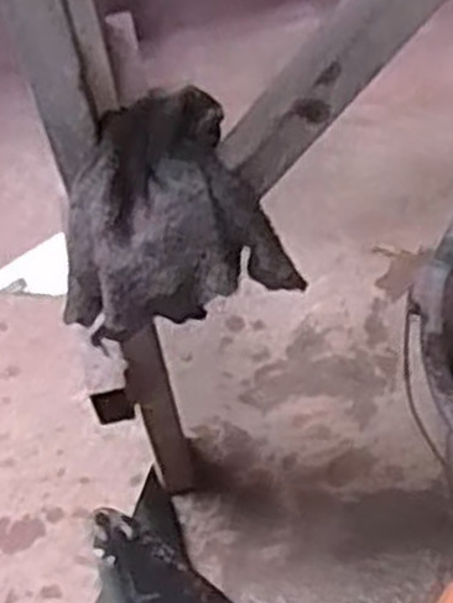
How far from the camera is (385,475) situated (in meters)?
0.796

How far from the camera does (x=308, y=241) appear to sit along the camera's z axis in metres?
0.913

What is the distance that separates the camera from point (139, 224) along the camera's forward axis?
0.486 meters

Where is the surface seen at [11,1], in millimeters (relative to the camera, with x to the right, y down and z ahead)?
(-87, -121, 414)

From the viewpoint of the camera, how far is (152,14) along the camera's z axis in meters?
1.116

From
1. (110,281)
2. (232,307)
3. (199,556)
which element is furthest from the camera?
(232,307)

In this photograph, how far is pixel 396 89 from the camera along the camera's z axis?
3.216 feet

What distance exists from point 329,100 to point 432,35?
0.617 m

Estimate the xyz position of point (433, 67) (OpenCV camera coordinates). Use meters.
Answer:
(0.206, -0.232, 1.004)

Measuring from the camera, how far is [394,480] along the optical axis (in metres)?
0.793

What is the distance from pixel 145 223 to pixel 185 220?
0.021 metres

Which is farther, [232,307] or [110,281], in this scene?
[232,307]

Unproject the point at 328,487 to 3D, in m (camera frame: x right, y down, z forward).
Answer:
(0.084, 0.153, 0.801)

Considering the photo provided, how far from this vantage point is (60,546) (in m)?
0.793

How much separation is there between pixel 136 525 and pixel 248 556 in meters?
0.093

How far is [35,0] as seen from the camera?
0.416m

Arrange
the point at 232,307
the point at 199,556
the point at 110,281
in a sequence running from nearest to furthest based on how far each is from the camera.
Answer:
the point at 110,281 → the point at 199,556 → the point at 232,307

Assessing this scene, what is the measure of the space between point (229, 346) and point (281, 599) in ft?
0.747

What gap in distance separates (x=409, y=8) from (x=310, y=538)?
478mm

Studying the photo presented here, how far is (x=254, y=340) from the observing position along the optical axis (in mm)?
868

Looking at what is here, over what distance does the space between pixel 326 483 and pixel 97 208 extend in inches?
15.82

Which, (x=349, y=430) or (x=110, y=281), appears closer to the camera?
(x=110, y=281)
